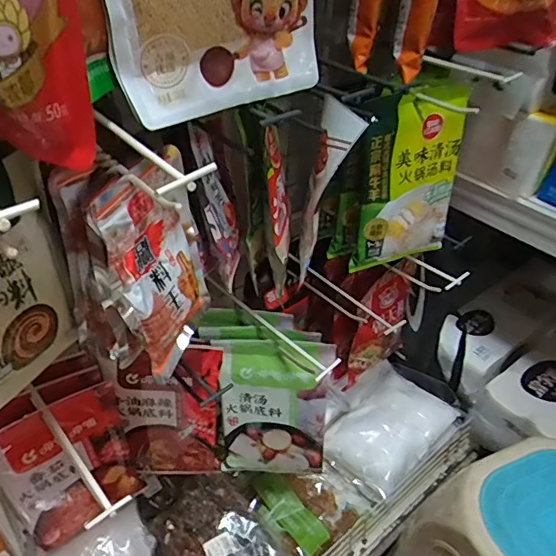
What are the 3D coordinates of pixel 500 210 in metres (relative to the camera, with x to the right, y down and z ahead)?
(0.350, -0.106, 0.784)

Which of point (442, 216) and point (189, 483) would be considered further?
point (189, 483)

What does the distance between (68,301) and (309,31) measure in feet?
0.976

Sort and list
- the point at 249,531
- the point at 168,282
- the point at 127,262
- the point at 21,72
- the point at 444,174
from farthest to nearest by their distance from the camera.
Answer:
the point at 249,531 > the point at 444,174 > the point at 168,282 > the point at 127,262 > the point at 21,72

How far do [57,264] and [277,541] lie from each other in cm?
55.9

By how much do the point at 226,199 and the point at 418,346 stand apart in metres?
0.566

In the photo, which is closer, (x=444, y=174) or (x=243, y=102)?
(x=243, y=102)

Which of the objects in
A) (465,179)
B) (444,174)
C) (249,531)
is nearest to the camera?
(444,174)

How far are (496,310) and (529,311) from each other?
0.069 m

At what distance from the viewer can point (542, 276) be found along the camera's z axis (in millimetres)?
1154

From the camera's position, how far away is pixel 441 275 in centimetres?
69.3

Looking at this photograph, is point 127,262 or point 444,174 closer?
point 127,262

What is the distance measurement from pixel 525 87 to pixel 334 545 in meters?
0.728

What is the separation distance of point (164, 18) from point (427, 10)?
0.254 m

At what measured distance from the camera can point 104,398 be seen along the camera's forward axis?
589 millimetres

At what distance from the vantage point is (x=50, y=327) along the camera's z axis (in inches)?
16.50

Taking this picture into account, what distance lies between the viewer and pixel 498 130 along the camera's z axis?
73.4 cm

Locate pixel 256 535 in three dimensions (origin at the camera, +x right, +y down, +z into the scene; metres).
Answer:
(-0.031, 0.370, 0.714)

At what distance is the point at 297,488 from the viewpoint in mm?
809

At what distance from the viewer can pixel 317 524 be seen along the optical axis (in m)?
0.754

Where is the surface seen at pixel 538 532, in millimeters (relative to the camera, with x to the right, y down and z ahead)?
(327, 320, 625)

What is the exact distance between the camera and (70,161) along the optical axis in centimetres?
27.7

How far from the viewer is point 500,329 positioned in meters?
1.027
